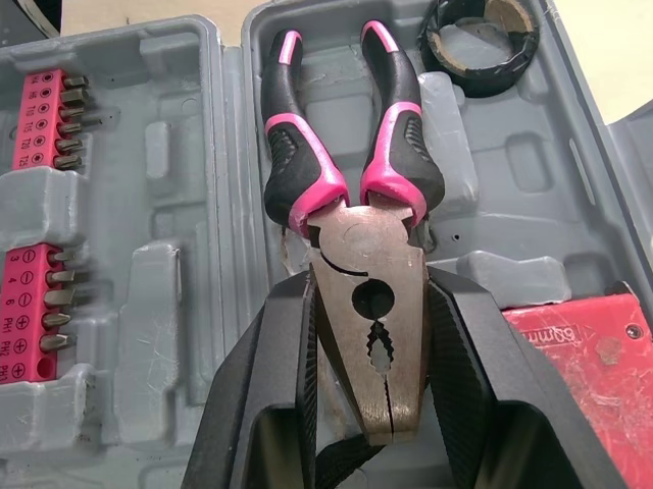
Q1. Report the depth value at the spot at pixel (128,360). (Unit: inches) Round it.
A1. 5 in, roughly.

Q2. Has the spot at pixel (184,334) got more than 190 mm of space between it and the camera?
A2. No.

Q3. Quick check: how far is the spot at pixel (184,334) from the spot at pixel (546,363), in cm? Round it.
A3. Around 11 cm, point to point.

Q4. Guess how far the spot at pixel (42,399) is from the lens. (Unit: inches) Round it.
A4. About 5 in.

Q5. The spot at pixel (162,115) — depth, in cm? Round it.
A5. It's 16 cm away.

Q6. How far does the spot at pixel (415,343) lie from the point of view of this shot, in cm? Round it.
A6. It's roughly 8 cm from the lens.

